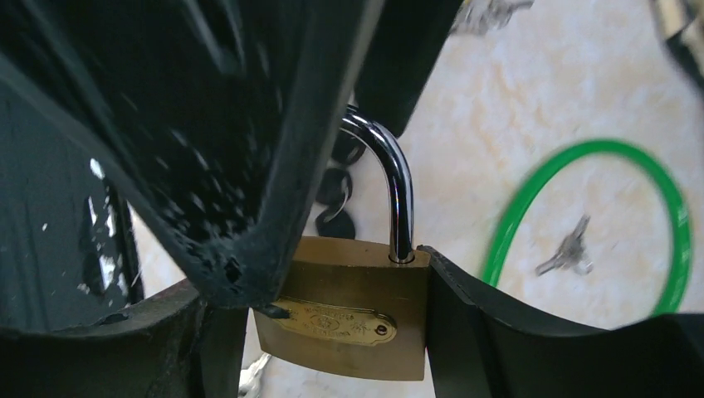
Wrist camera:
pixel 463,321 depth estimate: 8.9 cm
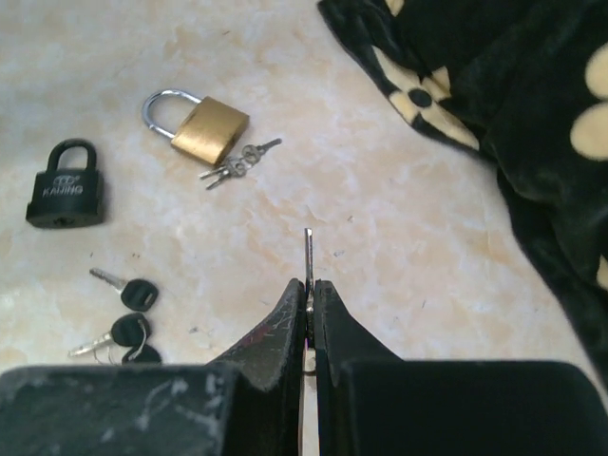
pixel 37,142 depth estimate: 40.7 cm
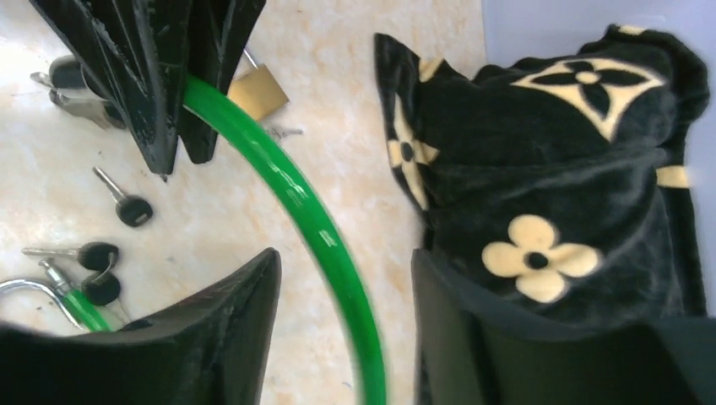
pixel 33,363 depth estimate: 3.7 cm
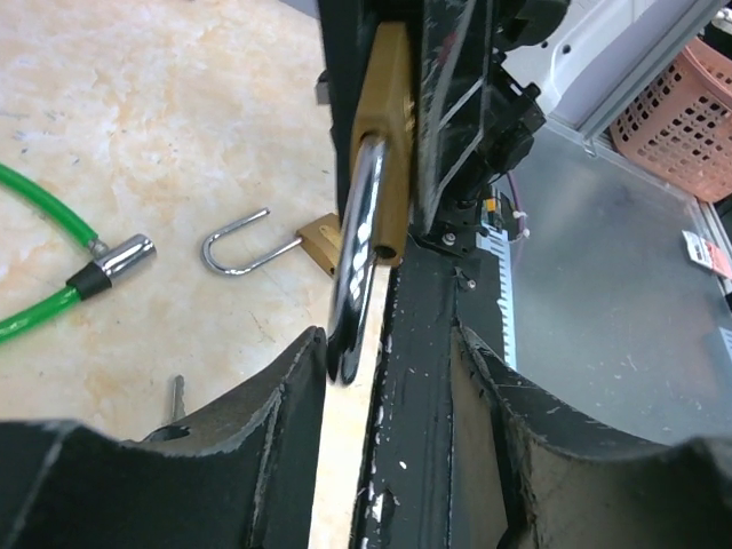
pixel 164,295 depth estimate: 36.1 cm
